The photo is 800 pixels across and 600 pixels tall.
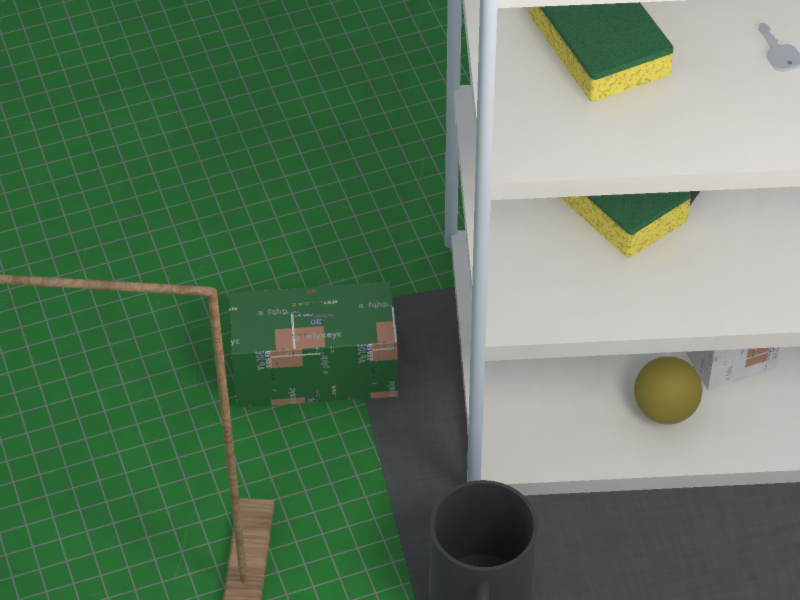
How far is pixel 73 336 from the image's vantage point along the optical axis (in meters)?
2.04

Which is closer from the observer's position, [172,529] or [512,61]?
[512,61]

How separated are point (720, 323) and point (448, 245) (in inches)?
14.91

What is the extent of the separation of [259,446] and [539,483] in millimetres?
240

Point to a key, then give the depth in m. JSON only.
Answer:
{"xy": [780, 52], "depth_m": 1.701}

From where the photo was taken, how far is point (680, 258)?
5.988ft

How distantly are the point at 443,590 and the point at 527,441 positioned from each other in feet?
0.61

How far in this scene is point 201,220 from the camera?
2126mm

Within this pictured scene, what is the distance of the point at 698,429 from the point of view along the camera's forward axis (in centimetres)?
195.1

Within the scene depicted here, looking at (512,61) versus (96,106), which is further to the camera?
(96,106)

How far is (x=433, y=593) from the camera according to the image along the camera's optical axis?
1.84 m

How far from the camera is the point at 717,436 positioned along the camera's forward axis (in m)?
1.95

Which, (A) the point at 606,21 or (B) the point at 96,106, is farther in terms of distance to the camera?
(B) the point at 96,106

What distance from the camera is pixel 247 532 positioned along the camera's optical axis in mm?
1898

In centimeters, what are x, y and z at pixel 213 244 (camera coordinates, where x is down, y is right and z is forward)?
(-5.0, -16.9, 210.8)

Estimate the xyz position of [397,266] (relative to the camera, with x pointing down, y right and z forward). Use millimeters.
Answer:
(-30, -2, 2090)

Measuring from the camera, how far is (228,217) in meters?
2.13

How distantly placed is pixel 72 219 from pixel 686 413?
597 millimetres
